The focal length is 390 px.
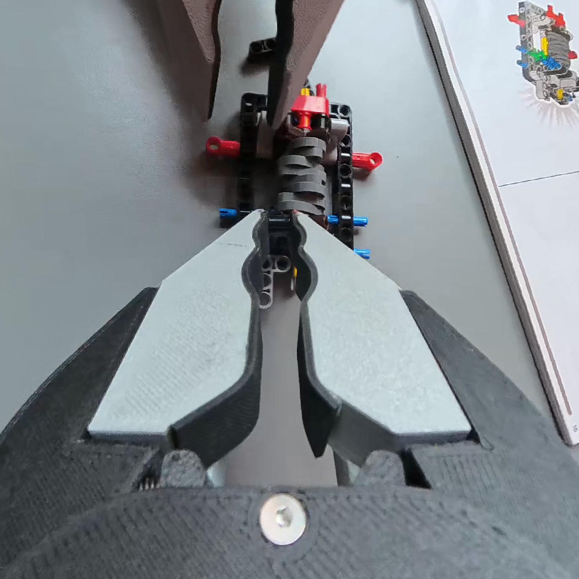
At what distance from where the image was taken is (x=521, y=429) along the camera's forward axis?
0.068m

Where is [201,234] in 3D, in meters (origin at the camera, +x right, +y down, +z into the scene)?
(-0.042, -0.027, 0.179)

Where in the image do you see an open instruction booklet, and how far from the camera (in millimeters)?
[568,140], 221 millimeters

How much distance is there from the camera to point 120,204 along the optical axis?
6.81 inches

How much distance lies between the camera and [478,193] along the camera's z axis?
0.697ft

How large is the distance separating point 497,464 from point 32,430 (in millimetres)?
75

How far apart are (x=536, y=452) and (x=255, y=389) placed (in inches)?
1.92

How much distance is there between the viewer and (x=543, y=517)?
5.8cm

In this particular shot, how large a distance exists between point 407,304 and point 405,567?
54 mm

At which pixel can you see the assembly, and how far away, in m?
(301, 171), 0.166 m

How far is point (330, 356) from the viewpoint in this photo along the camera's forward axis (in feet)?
0.261

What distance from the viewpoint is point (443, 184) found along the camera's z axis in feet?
0.682

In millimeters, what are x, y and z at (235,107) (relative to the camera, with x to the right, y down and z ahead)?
(-28, -94, 188)

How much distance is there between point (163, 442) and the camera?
6.5 cm

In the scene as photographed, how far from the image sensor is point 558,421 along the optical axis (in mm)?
204
